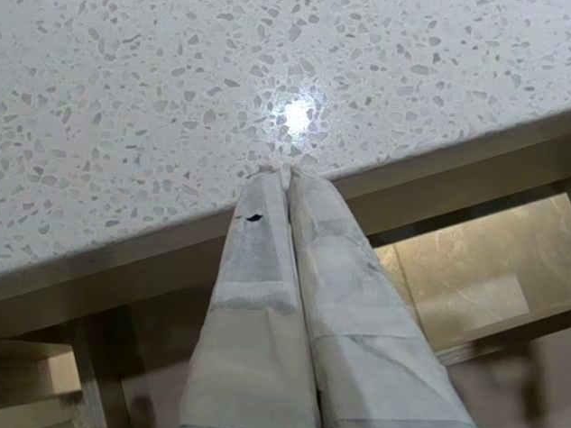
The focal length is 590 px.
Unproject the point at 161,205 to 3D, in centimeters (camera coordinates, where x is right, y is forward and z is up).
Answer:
(-4.0, 18.2, 0.2)

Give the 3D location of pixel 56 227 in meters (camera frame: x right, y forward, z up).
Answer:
(-0.074, 0.179, -0.005)

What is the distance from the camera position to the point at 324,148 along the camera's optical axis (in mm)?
189

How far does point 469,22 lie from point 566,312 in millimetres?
546

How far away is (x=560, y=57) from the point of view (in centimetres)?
20.4

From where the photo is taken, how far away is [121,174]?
0.18 metres

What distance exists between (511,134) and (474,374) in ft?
2.05

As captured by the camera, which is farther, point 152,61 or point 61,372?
point 61,372

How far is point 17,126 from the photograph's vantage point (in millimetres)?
186

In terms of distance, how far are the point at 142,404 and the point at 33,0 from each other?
24.01 inches

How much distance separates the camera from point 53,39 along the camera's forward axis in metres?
0.19

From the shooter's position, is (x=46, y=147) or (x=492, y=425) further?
(x=492, y=425)

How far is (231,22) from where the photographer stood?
0.20 m

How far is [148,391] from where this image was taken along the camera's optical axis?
715 millimetres

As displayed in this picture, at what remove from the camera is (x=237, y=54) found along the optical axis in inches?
7.72

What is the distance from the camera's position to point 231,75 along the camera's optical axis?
0.19m

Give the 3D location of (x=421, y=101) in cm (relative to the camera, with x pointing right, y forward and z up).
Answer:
(4.4, 19.6, 3.7)

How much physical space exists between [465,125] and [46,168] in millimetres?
138

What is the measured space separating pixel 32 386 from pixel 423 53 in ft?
2.18

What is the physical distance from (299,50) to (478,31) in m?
0.06

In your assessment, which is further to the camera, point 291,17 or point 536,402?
point 536,402
